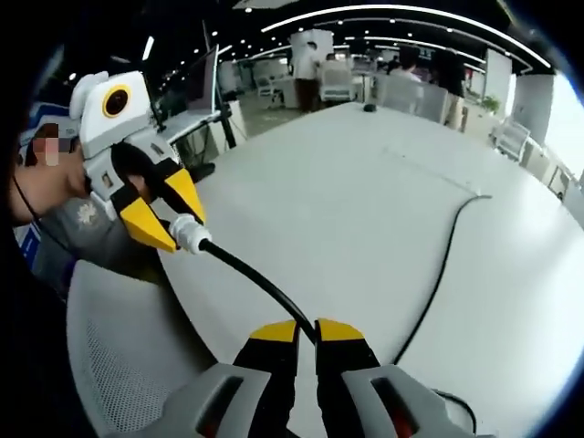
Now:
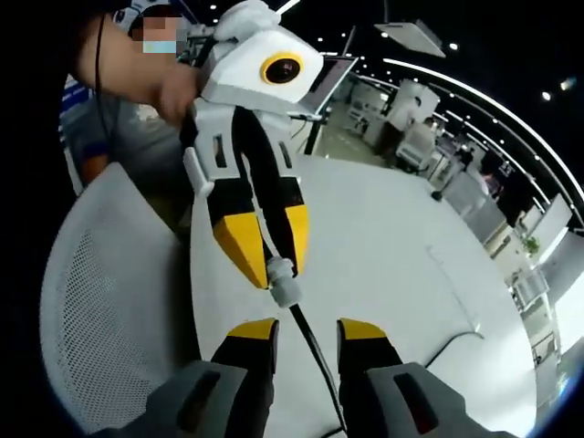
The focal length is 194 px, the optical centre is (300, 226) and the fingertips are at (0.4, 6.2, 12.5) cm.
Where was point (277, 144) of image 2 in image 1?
[149, 147]
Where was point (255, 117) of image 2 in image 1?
[126, 143]
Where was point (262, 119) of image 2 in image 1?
[131, 141]
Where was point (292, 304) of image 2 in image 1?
[199, 241]
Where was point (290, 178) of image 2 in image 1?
[164, 160]
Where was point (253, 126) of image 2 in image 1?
[126, 149]
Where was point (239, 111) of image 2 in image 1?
[114, 148]
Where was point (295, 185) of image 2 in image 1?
[170, 162]
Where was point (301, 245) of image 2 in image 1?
[193, 199]
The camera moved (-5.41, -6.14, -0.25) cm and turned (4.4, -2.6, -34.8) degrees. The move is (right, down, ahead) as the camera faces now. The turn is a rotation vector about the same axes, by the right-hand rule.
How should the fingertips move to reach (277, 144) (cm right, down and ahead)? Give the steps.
In image 1: (149, 147)
Lens distortion: too large to triangulate
Depth by eye ~ 14.1 cm
Right of the camera ~ -1.7 cm
Down from the camera ~ -6.4 cm
Offset = (right, down, depth) - fingertips = (-1.7, -6.4, 14.1) - (0.4, 6.2, 12.5) = (-2.1, -12.6, 1.6) cm
If I closed now, would that point be between the fingertips? no
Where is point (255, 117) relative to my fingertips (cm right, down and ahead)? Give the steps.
In image 1: (126, 143)
Lens distortion: too large to triangulate
Depth by eye ~ 13.4 cm
Right of the camera ~ -3.6 cm
Down from the camera ~ -8.8 cm
Offset = (right, down, depth) - fingertips = (-3.6, -8.8, 13.4) - (0.4, 6.2, 12.5) = (-4.0, -15.0, 0.9) cm
If I closed now, would that point be between the fingertips? no
